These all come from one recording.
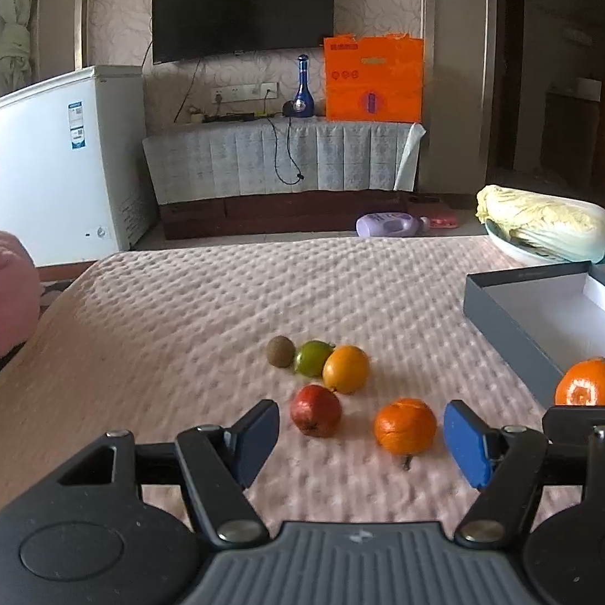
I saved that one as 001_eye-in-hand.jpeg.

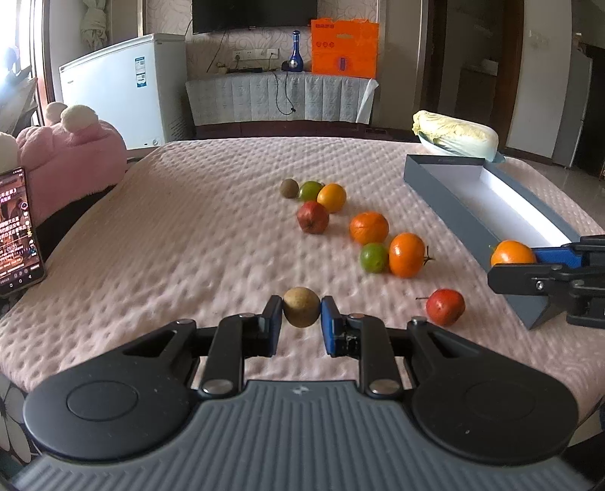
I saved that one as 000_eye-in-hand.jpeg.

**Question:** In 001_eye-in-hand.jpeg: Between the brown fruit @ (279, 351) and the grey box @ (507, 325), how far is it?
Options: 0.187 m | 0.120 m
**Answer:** 0.187 m

